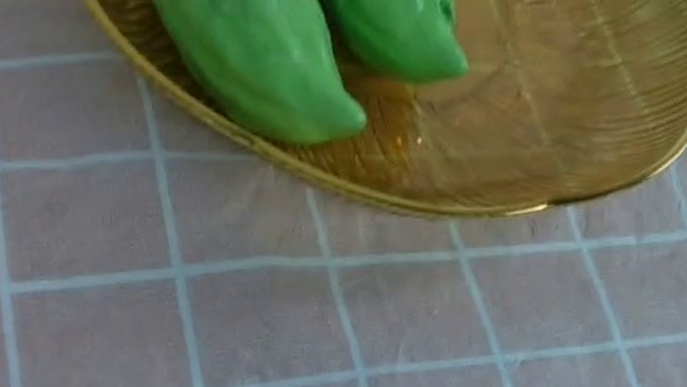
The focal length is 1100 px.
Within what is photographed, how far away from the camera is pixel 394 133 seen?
393 mm

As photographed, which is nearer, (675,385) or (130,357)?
(130,357)

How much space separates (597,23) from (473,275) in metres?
0.13

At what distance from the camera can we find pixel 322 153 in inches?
14.46

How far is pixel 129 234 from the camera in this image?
1.129ft

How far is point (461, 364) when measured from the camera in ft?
1.16

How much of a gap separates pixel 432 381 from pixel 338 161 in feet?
0.26

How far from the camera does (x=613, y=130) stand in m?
0.41

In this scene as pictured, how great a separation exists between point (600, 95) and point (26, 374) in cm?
23.4

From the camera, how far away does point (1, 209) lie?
0.34m

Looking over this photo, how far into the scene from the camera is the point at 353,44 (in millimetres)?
381

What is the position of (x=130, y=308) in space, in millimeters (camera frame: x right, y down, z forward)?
(-63, 34, 331)

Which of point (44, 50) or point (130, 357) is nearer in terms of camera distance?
point (130, 357)

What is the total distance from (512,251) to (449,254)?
0.03 meters

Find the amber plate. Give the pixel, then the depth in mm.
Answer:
[623,9], 437 mm

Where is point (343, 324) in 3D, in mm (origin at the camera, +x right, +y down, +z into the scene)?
(0, 42, 349)

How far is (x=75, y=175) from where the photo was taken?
13.79 inches
